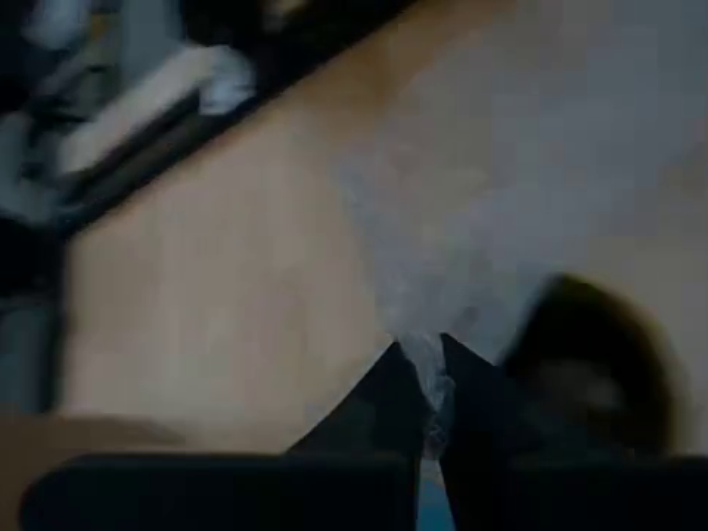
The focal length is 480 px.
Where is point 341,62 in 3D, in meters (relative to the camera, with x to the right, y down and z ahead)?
(-0.012, -0.197, 0.465)

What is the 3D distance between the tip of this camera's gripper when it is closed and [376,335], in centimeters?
24.6

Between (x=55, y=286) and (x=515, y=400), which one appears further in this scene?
(x=55, y=286)

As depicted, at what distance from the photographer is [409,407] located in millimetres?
70

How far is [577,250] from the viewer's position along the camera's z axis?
293mm

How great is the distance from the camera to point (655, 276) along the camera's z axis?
265 millimetres

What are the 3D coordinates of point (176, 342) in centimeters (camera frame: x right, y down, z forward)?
(-17.2, 7.5, 47.0)

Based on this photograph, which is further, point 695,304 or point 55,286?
point 55,286

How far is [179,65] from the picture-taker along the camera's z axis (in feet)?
1.955

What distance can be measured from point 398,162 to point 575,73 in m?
0.145

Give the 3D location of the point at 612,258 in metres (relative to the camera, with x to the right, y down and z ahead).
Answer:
(0.157, -0.004, 0.280)

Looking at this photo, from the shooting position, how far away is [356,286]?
376 millimetres

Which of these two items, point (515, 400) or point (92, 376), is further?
point (92, 376)

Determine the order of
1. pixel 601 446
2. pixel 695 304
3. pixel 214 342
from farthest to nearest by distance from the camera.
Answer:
pixel 214 342 → pixel 695 304 → pixel 601 446

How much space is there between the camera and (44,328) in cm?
58.1

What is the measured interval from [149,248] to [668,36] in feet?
1.679

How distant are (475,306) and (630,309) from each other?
93 mm

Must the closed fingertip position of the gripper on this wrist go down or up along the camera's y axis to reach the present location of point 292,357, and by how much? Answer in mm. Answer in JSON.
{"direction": "down", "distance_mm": 54}

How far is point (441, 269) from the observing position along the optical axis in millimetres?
341

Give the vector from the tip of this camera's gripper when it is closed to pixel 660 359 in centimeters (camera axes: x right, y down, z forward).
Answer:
(15.2, 3.1, 14.3)

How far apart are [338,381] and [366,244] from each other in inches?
4.29

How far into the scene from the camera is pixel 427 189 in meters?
0.368

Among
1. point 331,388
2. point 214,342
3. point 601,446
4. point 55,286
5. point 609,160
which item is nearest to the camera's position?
point 601,446

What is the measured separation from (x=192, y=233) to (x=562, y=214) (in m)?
0.366

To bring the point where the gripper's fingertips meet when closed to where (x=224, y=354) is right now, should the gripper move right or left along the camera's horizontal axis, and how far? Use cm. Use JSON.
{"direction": "left", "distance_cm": 13.0}

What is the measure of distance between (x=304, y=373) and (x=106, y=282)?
1.046ft

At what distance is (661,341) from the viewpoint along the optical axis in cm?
25.4
